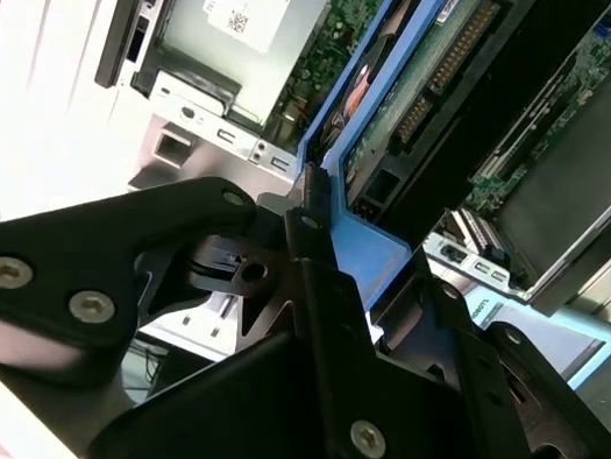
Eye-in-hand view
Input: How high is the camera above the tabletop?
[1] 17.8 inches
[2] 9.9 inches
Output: [1]
